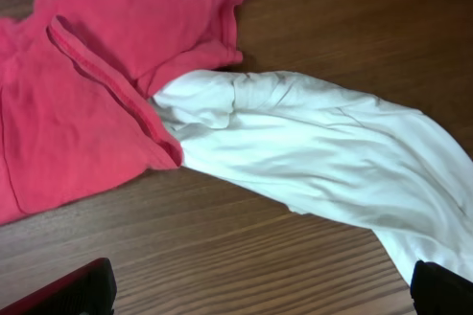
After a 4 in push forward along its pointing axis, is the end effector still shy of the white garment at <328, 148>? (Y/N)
Y.
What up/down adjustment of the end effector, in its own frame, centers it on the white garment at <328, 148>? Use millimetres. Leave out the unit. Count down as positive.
46
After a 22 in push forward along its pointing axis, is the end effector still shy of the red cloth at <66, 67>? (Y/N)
N.
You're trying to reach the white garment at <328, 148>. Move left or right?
right
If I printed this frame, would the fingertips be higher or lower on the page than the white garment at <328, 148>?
Lower.
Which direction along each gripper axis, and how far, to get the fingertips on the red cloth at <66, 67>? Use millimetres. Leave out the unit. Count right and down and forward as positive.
-200, -29, 239
